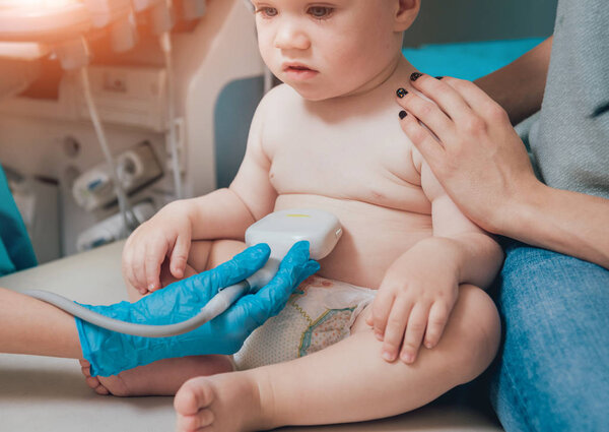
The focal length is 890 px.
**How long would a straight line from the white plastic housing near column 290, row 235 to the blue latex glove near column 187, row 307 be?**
approximately 104mm

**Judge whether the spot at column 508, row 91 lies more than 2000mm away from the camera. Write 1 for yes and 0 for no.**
0

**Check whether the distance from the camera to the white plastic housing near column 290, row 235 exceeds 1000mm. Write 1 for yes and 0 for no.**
0

